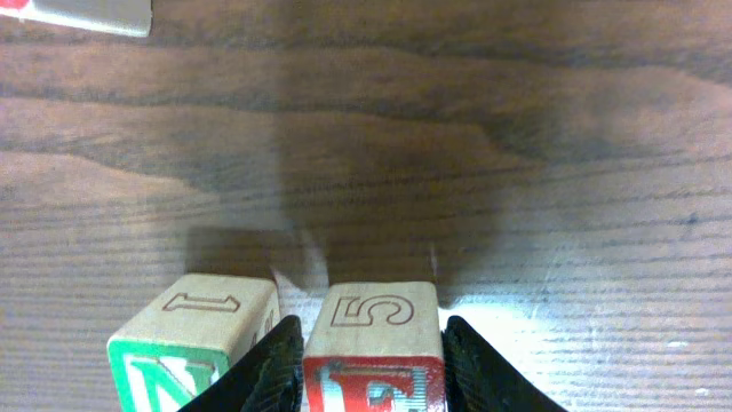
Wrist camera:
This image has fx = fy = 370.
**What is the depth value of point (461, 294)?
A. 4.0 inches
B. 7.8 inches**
A

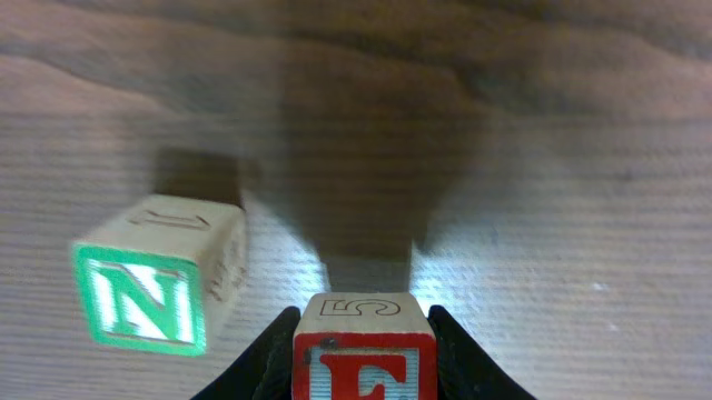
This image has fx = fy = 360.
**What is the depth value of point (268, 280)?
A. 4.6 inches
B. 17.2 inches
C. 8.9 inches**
A

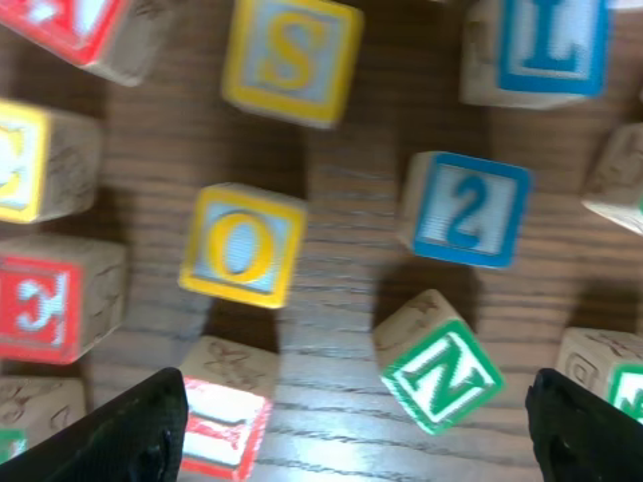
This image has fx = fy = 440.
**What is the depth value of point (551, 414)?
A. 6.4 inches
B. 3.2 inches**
B

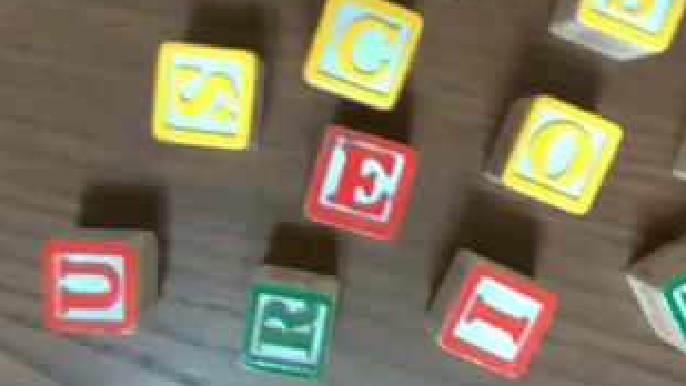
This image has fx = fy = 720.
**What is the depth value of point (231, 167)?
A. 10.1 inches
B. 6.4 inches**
A

